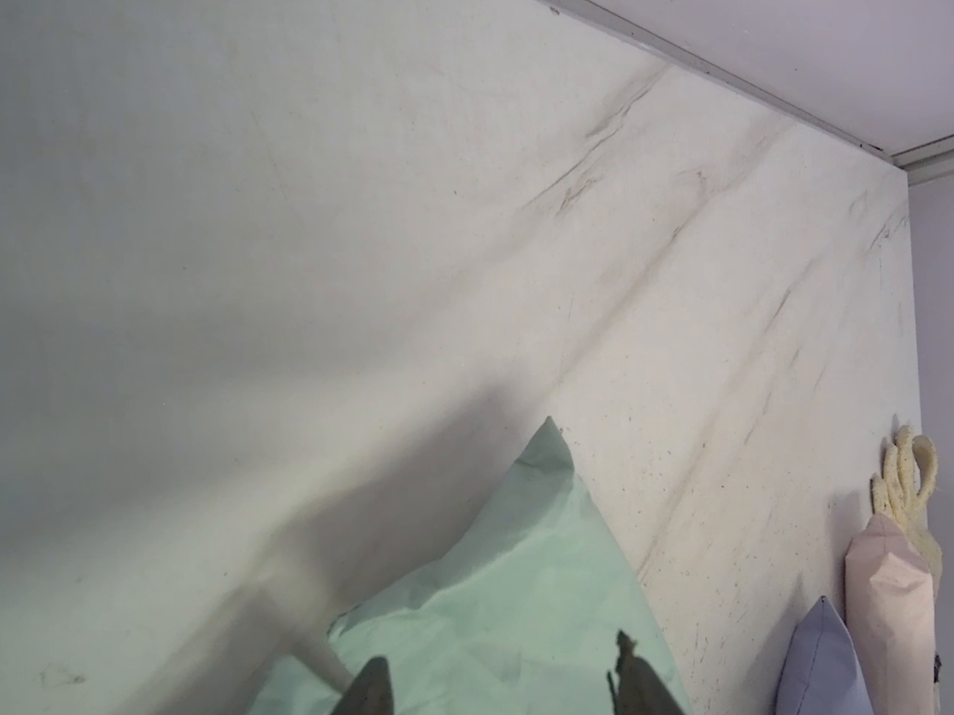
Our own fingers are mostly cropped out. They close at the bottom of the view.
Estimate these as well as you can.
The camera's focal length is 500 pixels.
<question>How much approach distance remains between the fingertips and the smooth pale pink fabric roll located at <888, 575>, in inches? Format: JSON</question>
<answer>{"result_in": 7.4}</answer>
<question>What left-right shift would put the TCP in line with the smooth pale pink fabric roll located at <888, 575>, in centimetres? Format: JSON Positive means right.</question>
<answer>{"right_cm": 25.1}</answer>
